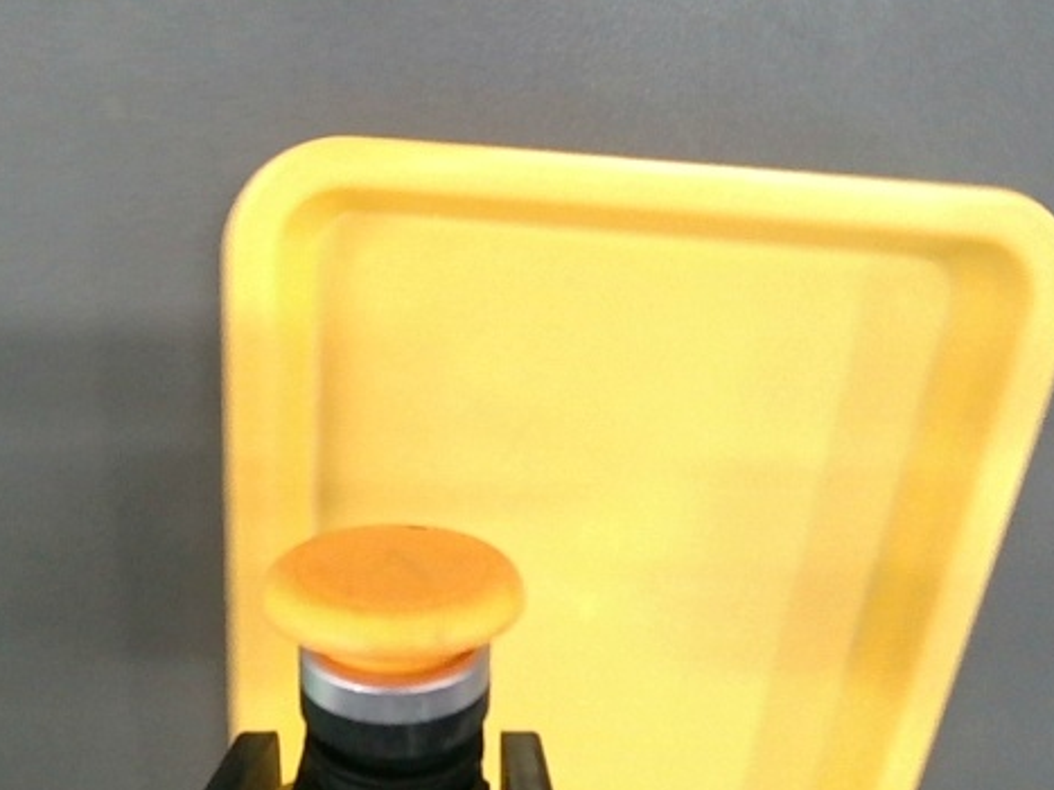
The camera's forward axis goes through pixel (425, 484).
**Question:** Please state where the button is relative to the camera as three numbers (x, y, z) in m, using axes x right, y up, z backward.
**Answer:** [-0.004, -0.019, -0.122]

